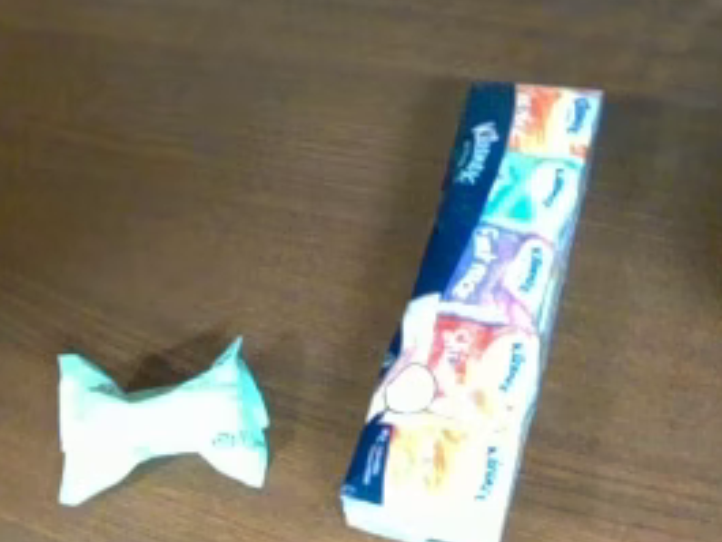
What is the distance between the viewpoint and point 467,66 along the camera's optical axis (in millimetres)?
629

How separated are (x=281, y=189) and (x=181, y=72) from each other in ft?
0.48

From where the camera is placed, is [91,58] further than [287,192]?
Yes

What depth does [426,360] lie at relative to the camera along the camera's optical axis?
44.6 centimetres

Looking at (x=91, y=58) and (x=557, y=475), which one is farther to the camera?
(x=91, y=58)

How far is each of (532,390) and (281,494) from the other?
0.14 metres

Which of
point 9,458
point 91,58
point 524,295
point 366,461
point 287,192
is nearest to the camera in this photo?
point 366,461

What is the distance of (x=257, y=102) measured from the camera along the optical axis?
63.3 centimetres

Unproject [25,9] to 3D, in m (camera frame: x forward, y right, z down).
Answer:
(0.727, -0.285, -0.225)

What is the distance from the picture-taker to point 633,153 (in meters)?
0.57

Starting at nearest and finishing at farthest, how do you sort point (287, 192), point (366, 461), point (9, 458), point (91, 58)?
point (366, 461) → point (9, 458) → point (287, 192) → point (91, 58)

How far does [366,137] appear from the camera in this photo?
604 millimetres

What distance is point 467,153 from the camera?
1.683 ft

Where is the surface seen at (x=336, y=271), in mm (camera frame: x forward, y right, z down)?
(549, -17, 0)

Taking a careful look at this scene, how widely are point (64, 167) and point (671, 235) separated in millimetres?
400

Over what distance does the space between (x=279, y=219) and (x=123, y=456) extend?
7.41 inches

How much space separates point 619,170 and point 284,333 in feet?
0.73

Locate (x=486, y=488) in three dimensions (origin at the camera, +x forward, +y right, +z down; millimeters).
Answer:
(411, 55, 98)

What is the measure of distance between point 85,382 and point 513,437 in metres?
0.23

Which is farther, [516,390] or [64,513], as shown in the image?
[64,513]

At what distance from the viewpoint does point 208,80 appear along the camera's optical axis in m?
0.65

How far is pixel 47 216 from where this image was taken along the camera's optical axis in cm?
59.9

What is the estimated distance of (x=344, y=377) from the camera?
0.51 metres
